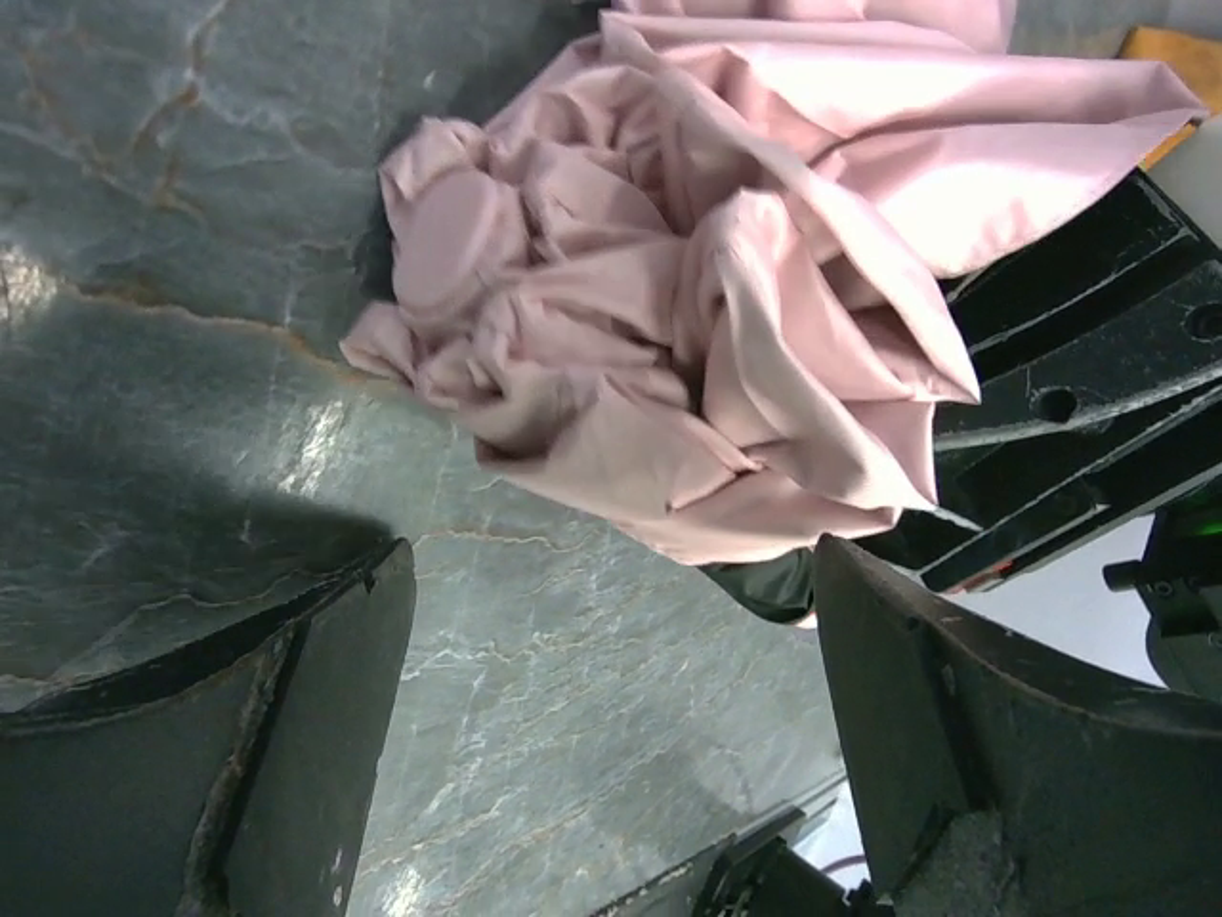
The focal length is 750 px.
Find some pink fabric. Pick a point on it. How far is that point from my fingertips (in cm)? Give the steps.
Where the fingertips would meet: at (612, 559), depth ≈ 14.9 cm
Pink fabric: at (673, 304), depth ≈ 11.7 cm
Ahead = object depth - fingertip depth = 11.7 - 14.9 = -3.2 cm
Right of the fingertips ≈ 1.0 cm
Down from the fingertips ≈ -4.4 cm
Straight-line distance = √(ahead² + right² + down²) = √((-3.2)² + 1.0² + (-4.4)²) = 5.5 cm
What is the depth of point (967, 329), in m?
0.178
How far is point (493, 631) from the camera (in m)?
0.188
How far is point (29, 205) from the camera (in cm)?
8.5
